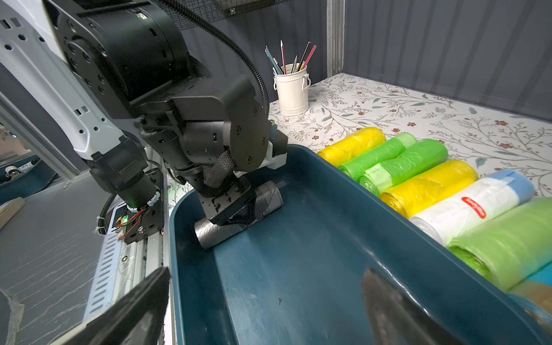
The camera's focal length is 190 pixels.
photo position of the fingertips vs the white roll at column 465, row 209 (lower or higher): Lower.
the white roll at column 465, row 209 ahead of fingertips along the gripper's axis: 12.9 cm.
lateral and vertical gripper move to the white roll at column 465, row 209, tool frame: Right 23.9 cm, down 5.8 cm.
